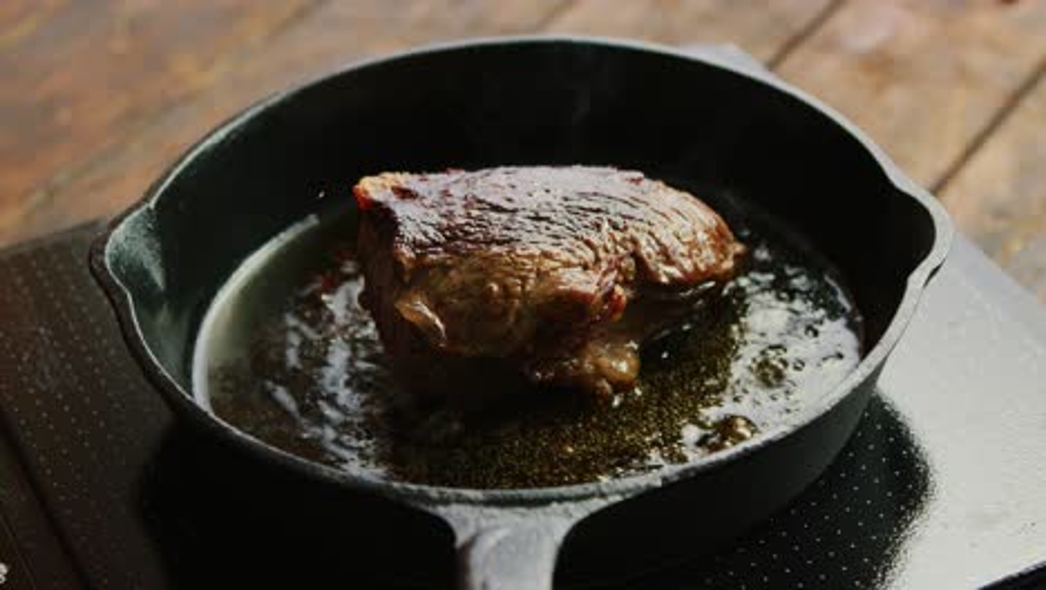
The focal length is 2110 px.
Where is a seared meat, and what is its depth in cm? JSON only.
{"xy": [533, 271], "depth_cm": 69.0}
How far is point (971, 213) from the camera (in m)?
0.878
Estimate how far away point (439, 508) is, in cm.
59.0
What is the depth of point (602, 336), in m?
0.716
